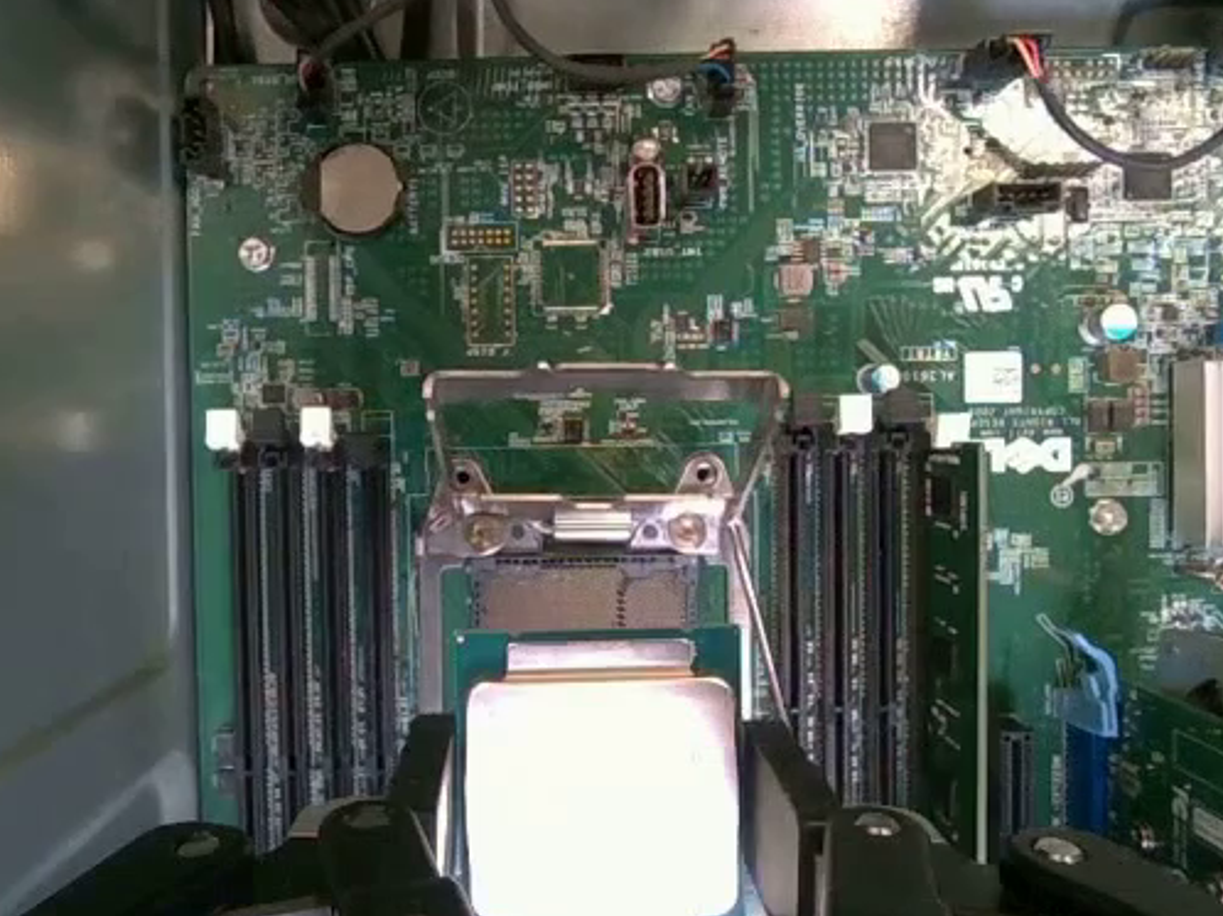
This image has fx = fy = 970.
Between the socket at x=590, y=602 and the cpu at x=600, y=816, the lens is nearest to the cpu.
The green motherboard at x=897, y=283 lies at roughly twenty-two centimetres from the camera.
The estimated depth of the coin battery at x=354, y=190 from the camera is twenty-two centimetres.
